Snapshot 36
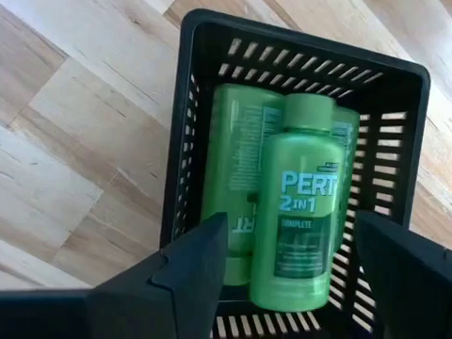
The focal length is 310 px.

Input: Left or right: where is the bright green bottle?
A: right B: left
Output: A
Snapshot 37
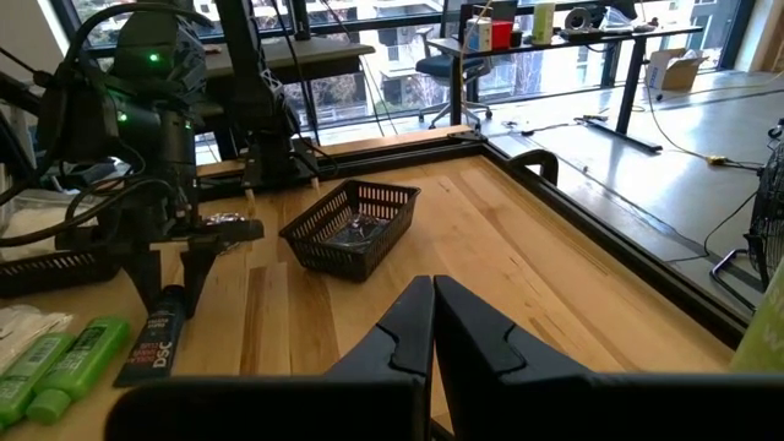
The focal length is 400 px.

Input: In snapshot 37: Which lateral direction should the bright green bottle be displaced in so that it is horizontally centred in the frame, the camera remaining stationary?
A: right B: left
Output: A
